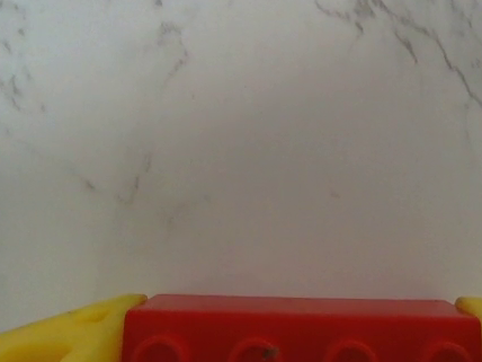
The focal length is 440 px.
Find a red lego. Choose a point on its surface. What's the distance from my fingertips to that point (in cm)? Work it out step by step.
Where the fingertips would meet: at (301, 321), depth ≈ 9.3 cm
Red lego: at (202, 355), depth ≈ 7.7 cm
Ahead = object depth - fingertip depth = 7.7 - 9.3 = -1.6 cm
Right of the fingertips ≈ -1.7 cm
Down from the fingertips ≈ 0.0 cm
Total distance = √(ahead² + right² + down²) = √((-1.6)² + (-1.7)² + 0.0²) = 2.3 cm
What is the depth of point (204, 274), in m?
0.10
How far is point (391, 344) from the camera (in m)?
0.08
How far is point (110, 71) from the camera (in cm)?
10.5
